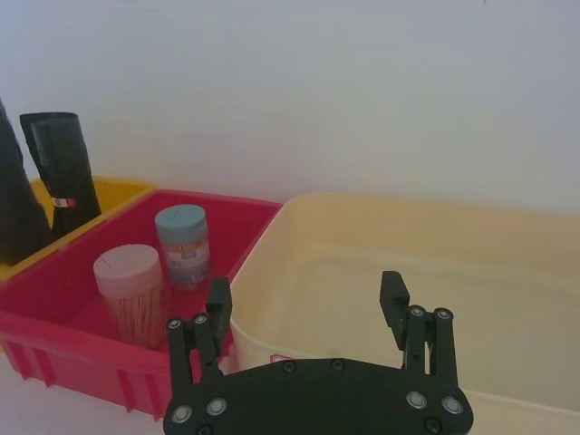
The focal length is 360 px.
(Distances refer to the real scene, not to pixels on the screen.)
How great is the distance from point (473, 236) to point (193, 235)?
0.962 feet

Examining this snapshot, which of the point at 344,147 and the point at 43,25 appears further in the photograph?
the point at 43,25

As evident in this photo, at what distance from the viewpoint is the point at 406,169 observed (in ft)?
1.279

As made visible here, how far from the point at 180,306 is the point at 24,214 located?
0.538 ft

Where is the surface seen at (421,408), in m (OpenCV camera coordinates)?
(0.037, 0.054, 0.100)

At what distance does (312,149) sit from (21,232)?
0.984 ft

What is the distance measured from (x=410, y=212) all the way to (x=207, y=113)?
26.5 centimetres

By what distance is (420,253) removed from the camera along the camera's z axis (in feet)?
1.332

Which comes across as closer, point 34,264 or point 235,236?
point 34,264

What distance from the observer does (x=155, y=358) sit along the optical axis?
0.700 feet

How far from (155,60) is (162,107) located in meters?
0.055

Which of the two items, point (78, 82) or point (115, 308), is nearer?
point (115, 308)

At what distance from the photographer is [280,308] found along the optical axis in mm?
354

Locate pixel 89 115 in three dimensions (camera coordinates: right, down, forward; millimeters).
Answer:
(-278, -140, 485)

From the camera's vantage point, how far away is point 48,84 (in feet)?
1.570

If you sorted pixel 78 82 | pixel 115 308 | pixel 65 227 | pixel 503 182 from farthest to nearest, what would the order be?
pixel 78 82
pixel 65 227
pixel 503 182
pixel 115 308

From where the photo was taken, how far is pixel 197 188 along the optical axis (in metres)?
0.487

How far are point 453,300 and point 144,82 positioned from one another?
43.4cm

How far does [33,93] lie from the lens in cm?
49.4

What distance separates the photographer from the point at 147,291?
28.4 centimetres

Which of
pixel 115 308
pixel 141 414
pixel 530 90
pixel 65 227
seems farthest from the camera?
pixel 65 227

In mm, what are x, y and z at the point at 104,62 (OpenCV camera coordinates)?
(-233, -193, 440)

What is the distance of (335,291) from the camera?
37.5cm
